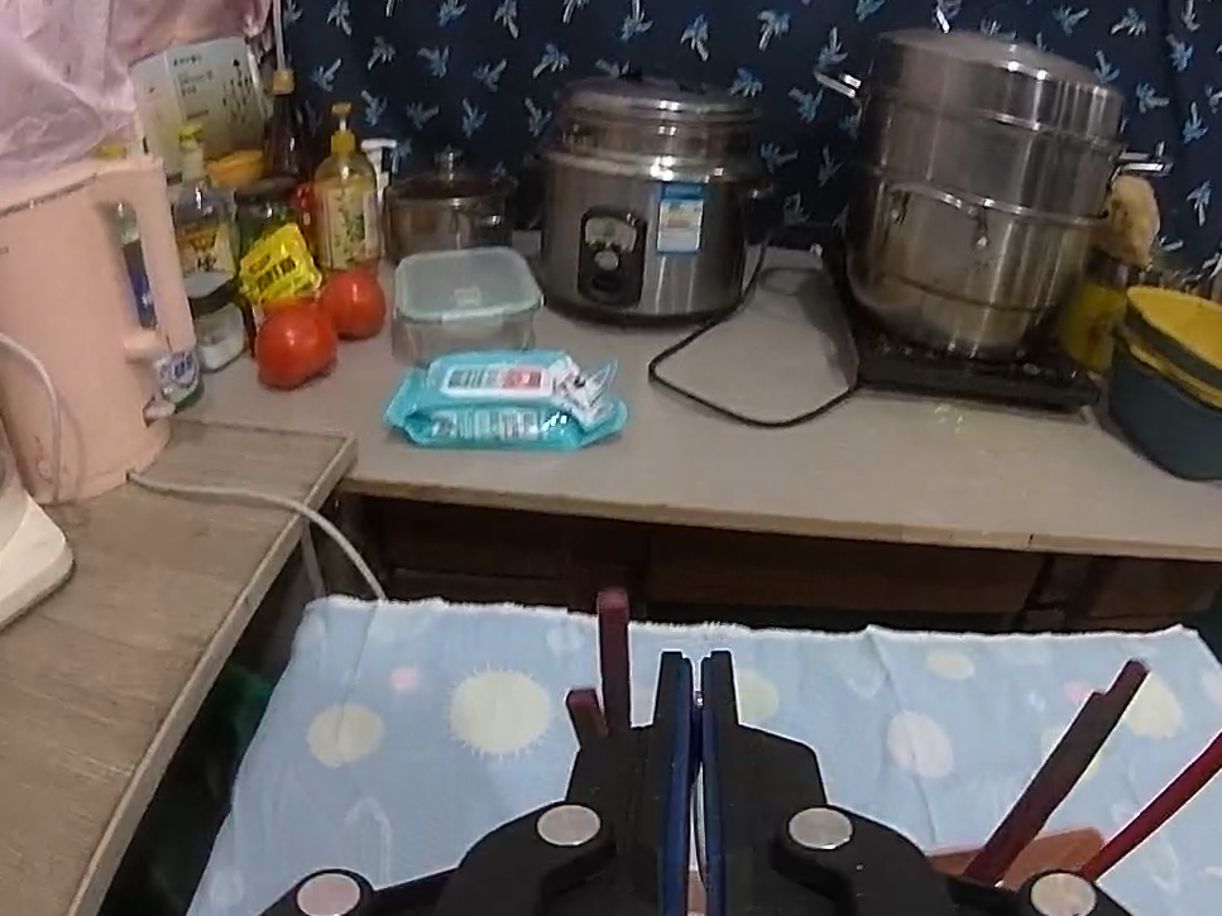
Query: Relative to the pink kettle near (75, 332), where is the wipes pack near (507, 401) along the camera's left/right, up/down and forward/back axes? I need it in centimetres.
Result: right 29.6 centimeters, down 4.3 centimeters, forward 20.7 centimeters
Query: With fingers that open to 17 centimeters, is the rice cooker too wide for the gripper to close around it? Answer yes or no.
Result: yes
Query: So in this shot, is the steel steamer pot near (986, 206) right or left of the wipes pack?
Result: right
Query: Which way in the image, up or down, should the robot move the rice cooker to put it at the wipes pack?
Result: down
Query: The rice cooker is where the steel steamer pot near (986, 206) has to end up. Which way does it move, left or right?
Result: left
